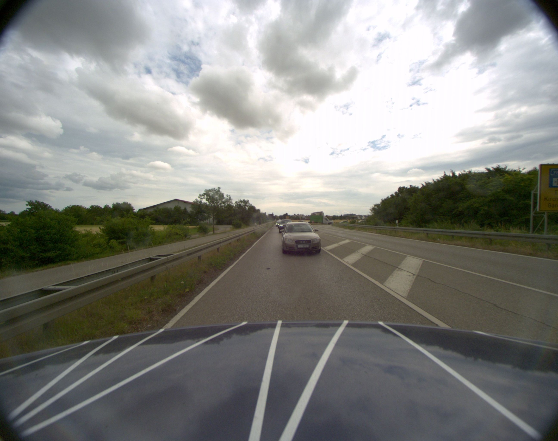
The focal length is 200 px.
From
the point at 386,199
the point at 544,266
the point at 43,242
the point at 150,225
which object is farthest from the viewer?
the point at 386,199

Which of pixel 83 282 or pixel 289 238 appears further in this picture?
pixel 289 238

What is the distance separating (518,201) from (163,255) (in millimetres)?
26717

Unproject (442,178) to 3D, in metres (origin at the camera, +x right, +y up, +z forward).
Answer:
(19.85, 5.37, 24.02)

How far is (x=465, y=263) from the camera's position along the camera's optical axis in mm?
6863

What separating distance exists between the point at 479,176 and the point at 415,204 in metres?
5.81

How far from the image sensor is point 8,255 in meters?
6.78

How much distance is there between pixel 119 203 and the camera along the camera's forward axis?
64348mm

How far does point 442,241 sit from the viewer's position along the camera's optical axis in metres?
11.4

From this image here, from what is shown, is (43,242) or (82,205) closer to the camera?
(43,242)

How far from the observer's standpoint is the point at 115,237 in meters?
12.1

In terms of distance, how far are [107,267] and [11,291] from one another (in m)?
2.50

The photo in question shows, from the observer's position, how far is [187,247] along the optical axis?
13.4 metres

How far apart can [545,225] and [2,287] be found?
1098 inches

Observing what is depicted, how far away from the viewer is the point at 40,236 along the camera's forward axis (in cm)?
782

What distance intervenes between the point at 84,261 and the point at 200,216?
57434 millimetres

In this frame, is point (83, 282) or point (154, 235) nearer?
point (83, 282)

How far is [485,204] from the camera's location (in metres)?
17.1

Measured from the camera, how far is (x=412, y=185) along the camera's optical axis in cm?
4479

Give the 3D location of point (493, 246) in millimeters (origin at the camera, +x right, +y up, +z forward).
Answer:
(9883, -1076, 9059)

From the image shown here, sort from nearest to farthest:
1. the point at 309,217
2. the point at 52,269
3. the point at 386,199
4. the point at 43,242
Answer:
the point at 52,269
the point at 43,242
the point at 386,199
the point at 309,217

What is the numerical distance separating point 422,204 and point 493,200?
18.5 ft

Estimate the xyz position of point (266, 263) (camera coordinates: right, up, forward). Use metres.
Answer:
(-0.51, -1.59, 7.62)
